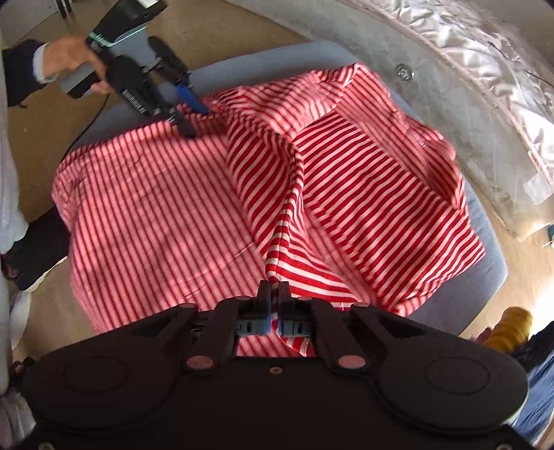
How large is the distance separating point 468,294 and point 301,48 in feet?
1.527

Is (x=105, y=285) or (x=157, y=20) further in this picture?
(x=157, y=20)

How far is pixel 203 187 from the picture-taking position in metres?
0.263

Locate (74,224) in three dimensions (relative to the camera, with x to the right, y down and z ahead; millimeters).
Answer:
(-237, -2, 237)

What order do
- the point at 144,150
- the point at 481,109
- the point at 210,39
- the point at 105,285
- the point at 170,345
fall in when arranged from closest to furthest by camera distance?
1. the point at 170,345
2. the point at 105,285
3. the point at 144,150
4. the point at 481,109
5. the point at 210,39

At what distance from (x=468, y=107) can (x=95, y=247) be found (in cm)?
62.0

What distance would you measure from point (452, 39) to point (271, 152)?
1.255 ft

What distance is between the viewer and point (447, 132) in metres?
0.424

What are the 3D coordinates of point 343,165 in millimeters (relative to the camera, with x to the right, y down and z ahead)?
(75, -65, 268)

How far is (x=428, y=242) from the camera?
0.216m

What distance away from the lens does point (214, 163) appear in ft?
0.897

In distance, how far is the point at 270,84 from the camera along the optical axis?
0.289 meters

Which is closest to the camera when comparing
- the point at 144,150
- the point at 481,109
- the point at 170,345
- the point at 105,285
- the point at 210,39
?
the point at 170,345

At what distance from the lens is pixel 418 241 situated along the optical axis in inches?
8.70

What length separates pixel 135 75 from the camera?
206mm

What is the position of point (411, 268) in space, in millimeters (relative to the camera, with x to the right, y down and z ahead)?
(128, 41, 216)

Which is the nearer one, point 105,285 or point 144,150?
point 105,285

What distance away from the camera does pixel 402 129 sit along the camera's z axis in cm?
28.7

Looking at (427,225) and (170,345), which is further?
(427,225)

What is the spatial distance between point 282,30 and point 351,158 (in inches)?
23.63

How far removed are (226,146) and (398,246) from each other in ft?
0.690

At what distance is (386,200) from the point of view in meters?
0.246

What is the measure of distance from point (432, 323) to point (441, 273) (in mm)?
61
